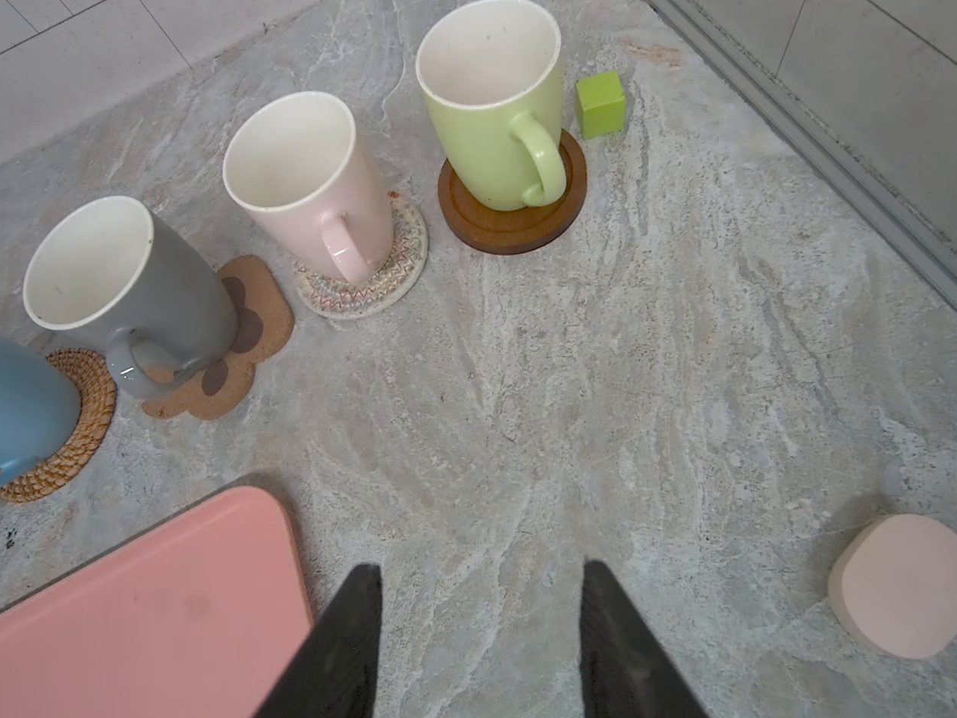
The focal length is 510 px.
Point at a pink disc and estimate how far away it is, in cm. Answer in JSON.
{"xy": [905, 588], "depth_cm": 22.0}
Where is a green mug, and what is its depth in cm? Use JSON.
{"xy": [495, 110], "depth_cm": 27.1}
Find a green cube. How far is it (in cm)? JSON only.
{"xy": [598, 105], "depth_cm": 35.9}
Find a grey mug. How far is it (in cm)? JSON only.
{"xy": [137, 285], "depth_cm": 27.5}
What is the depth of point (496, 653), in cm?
26.2
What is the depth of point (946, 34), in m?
0.30
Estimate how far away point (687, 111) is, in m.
0.38
